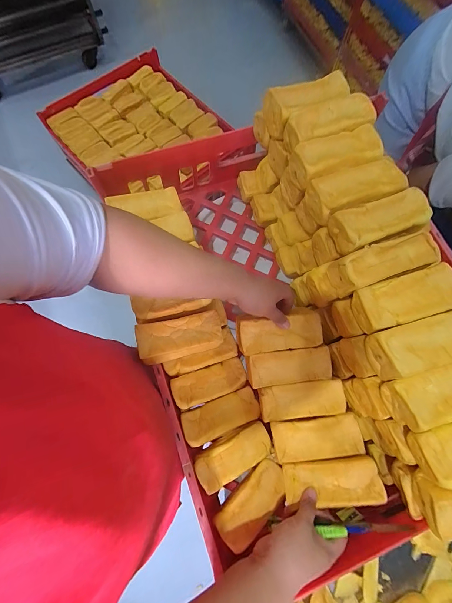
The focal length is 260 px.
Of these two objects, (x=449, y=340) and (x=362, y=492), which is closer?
(x=449, y=340)

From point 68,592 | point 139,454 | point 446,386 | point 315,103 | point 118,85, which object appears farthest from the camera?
point 118,85

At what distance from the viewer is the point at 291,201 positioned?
48.3cm

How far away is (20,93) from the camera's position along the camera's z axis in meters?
1.800

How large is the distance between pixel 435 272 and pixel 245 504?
17.75 inches

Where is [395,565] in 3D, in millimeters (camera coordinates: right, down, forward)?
(246, 384, 383)

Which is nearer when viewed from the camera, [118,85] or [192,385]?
[192,385]

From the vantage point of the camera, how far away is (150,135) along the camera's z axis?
1.201 metres

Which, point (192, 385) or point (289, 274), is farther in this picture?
point (289, 274)

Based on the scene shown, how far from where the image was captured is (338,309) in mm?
414

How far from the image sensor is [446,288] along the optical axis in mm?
359

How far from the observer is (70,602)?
0.483ft

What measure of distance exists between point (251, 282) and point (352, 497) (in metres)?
0.337

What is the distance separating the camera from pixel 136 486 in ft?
0.765

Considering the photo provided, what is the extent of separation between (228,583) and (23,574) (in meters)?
0.278

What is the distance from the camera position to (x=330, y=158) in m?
0.403

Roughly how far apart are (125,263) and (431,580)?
594mm

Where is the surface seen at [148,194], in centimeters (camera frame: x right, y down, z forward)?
(-14.8, -20.5, 50.6)

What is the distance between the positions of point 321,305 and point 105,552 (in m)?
0.397

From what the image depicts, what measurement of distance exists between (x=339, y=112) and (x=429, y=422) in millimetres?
464

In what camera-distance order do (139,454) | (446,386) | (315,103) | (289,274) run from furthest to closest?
(289,274) → (315,103) → (446,386) → (139,454)

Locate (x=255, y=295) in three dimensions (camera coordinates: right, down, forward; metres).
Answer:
(0.043, -0.010, 0.392)

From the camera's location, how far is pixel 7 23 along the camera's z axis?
5.190ft
